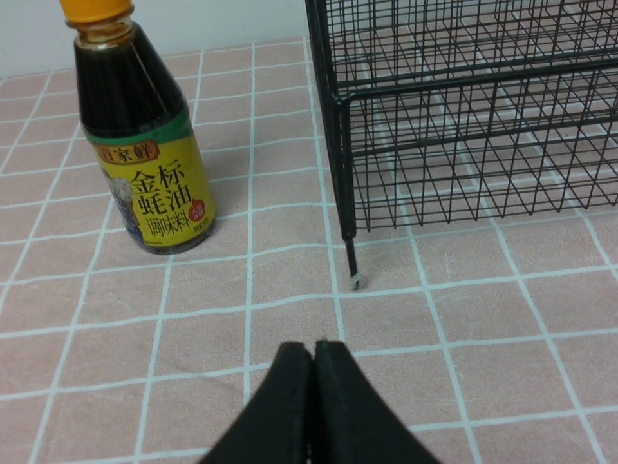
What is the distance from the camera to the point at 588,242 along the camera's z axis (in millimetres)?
342

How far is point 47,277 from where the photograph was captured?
14.32 inches

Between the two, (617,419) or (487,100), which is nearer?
(617,419)

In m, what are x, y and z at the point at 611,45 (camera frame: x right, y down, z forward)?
(0.256, -0.158, 0.502)

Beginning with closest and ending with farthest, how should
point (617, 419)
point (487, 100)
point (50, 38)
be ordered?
point (617, 419)
point (487, 100)
point (50, 38)

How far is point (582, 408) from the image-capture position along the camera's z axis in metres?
0.265

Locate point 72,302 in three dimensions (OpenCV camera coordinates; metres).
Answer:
(-0.141, 0.042, 0.345)

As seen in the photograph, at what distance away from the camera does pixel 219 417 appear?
0.278 m

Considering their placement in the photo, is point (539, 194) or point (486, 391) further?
point (539, 194)

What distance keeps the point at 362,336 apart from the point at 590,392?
109 millimetres

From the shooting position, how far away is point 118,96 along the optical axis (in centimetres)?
29.5

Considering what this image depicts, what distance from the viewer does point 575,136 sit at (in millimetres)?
420

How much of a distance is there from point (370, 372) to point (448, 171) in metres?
0.172

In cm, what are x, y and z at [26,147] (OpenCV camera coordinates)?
(-23.7, -7.1, 48.6)

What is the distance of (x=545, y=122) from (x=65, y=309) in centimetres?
35.3

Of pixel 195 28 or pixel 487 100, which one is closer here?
pixel 487 100

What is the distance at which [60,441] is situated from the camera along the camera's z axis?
0.904 ft

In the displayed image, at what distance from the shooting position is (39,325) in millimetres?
334

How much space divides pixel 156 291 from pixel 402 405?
15.9cm

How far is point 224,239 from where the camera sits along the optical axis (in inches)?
14.73

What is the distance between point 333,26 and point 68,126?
267mm

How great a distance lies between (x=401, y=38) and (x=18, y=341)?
417 mm

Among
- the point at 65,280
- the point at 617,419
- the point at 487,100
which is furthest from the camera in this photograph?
the point at 487,100
